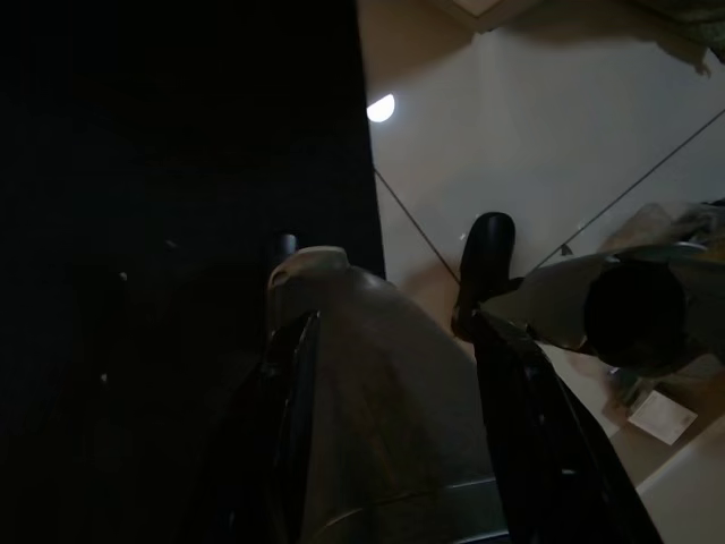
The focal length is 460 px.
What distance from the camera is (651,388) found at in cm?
69.7

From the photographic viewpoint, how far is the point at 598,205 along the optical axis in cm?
69.2

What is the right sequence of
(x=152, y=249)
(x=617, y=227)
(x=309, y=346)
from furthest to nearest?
(x=617, y=227) → (x=152, y=249) → (x=309, y=346)

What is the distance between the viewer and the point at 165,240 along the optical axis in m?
0.568

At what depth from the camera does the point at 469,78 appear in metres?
0.614

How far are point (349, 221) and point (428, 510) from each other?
1.754 ft

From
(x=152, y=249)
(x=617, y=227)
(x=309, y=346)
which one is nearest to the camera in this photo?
(x=309, y=346)

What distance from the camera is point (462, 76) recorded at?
2.006ft

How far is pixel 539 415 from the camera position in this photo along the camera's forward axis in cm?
7.6

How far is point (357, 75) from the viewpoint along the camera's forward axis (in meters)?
0.581

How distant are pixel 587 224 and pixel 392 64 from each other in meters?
0.381

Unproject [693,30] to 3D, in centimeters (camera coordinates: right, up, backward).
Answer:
(45.1, 33.1, -61.6)

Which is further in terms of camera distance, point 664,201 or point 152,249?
point 664,201

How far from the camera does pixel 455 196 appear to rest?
0.645m

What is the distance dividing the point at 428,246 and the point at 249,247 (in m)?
0.250

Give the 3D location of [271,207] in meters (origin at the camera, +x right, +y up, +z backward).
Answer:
(-0.121, 0.083, -0.590)

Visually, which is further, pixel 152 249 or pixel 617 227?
pixel 617 227

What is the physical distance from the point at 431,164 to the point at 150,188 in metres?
0.366

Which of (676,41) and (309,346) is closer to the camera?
(309,346)

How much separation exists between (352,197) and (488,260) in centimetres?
21.3

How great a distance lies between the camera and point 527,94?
635mm

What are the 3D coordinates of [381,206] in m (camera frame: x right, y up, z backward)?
(0.023, 0.090, -0.626)

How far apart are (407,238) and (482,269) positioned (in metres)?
0.116
